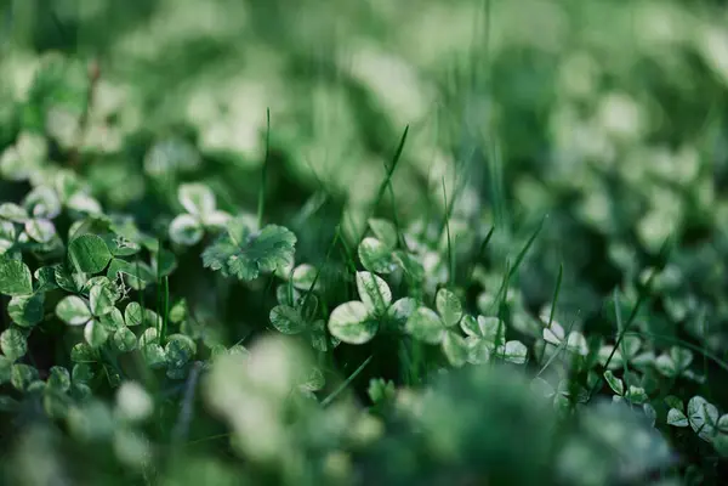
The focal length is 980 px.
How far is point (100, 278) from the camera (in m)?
0.323
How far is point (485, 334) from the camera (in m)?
0.323
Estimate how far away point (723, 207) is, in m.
0.432
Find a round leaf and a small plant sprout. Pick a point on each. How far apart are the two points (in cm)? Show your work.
Round leaf: at (352, 323), depth ≈ 31.7 cm
Small plant sprout: at (250, 250), depth ≈ 33.7 cm
Offset in the image plane ≈ 4.3 cm
Depth offset = 33.7 − 31.7 = 2.0 cm
Straight-line distance = √(offset in the image plane² + depth offset²) = √(4.3² + 2.0²) = 4.7 cm
